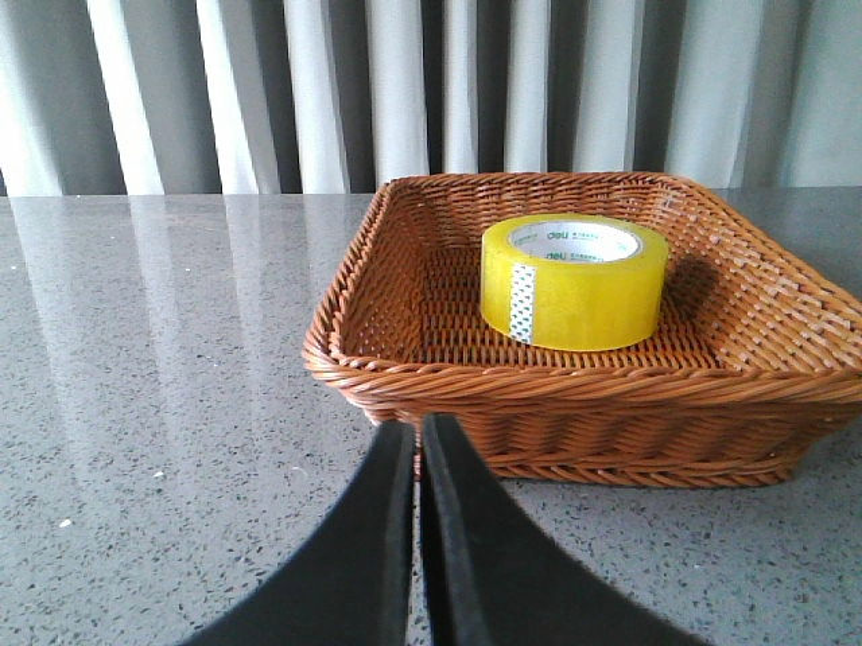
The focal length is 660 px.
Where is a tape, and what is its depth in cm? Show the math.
Position in the image: (573, 281)
Endpoints: (482, 278), (661, 286)
Apparent size = √((661 - 482)² + (286 - 278)²) = 179 px
True size ≈ 10.5 cm
Depth = focal length · true size / apparent size = 660 · 10.5 / 179 = 38.7 cm
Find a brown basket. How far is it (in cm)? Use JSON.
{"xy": [746, 376], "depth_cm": 24.6}
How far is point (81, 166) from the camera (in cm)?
79.7
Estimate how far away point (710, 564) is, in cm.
25.0
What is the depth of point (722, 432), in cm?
26.5
